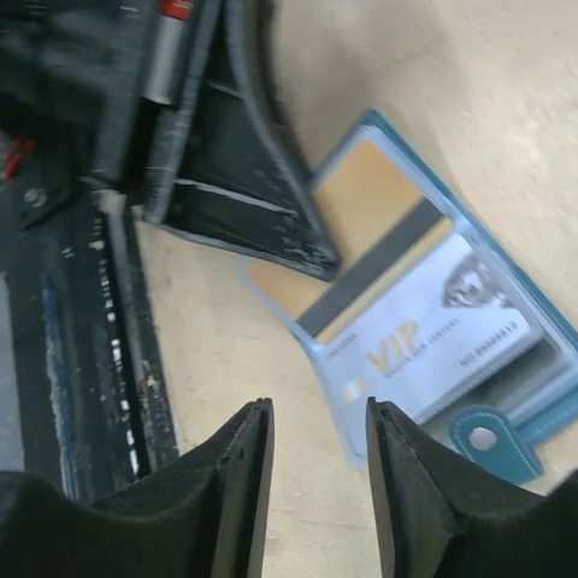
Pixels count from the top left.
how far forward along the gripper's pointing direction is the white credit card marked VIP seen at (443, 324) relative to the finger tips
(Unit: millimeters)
About 62 mm
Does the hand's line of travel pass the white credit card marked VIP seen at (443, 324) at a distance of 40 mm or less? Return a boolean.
False
